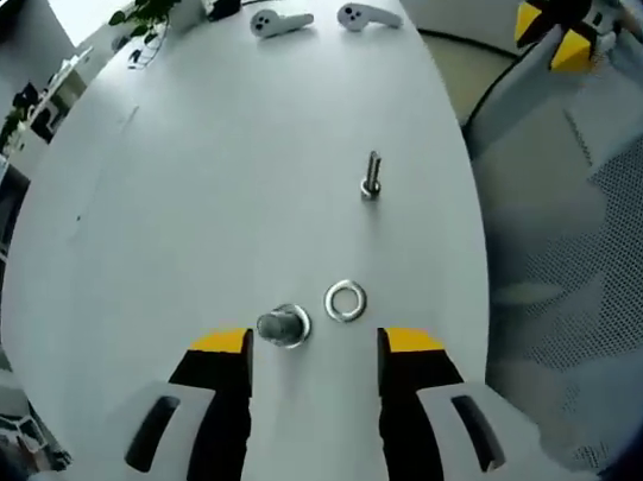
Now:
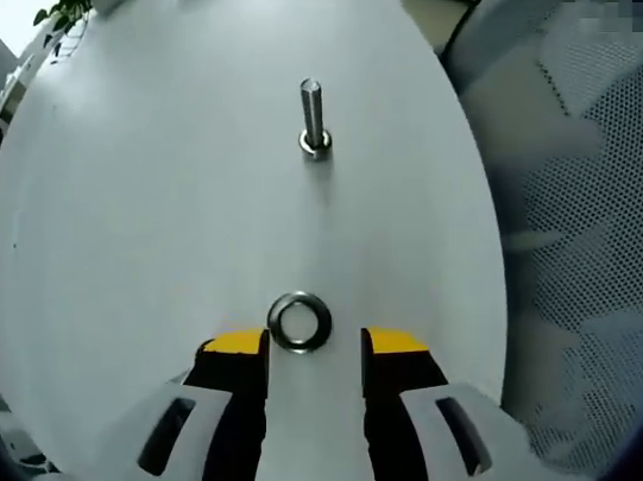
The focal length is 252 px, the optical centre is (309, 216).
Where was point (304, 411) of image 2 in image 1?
[337, 377]
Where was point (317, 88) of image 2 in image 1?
[379, 157]
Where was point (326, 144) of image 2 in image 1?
[376, 190]
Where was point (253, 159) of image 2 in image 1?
[324, 193]
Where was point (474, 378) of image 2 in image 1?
[464, 370]
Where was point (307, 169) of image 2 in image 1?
[362, 204]
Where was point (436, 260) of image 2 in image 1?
[442, 276]
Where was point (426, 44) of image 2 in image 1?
[455, 114]
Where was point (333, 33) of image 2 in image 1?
[385, 100]
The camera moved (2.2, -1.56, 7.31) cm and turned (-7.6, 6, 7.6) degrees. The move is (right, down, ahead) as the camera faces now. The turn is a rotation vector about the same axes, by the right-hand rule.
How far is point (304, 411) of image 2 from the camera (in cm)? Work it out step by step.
In image 1: (337, 377)
Lens distortion: too large to triangulate
Depth ≈ 12.2 cm
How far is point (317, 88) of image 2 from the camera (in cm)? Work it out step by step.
In image 1: (379, 157)
Lens distortion: too large to triangulate
Depth ≈ 10.3 cm
